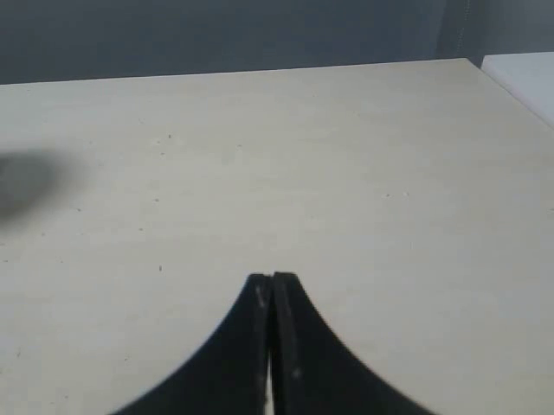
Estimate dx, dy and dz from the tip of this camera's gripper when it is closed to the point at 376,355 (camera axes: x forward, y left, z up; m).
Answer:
(0.157, -0.066, -0.075)

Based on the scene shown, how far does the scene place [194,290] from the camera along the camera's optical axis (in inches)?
12.63

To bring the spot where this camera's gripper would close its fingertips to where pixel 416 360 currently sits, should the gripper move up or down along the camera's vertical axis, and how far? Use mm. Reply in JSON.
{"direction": "down", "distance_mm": 77}

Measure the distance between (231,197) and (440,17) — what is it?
2.391ft

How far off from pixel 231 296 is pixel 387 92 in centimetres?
37.9

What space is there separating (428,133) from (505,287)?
0.722ft

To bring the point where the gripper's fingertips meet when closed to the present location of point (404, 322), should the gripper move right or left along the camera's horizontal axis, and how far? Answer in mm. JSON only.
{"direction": "right", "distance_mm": 90}

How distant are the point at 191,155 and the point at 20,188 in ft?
0.56

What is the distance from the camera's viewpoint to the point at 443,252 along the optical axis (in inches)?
13.70

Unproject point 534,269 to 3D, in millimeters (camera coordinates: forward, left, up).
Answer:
(332, -200, -61)

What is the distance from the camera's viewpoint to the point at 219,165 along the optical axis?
0.45 meters

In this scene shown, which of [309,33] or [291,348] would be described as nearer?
[291,348]

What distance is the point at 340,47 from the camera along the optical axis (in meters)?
0.90

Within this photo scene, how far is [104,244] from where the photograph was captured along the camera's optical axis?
14.22 inches

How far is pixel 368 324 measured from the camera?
0.969ft

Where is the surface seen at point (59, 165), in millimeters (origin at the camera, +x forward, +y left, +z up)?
(454, 228, 26)

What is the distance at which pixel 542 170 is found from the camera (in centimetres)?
43.1

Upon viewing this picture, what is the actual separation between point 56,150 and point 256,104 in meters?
0.24

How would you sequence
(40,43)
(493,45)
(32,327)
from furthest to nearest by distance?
(493,45), (40,43), (32,327)

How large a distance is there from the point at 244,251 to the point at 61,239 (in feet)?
0.52

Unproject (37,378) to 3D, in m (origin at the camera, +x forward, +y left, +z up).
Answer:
(0.269, 0.149, -0.118)

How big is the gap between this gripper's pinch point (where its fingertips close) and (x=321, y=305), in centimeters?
19.8

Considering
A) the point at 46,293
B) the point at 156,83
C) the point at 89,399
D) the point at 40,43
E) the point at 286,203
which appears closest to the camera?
the point at 89,399

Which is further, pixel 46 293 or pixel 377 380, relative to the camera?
pixel 46 293

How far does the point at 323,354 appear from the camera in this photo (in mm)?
77

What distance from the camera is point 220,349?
78 millimetres
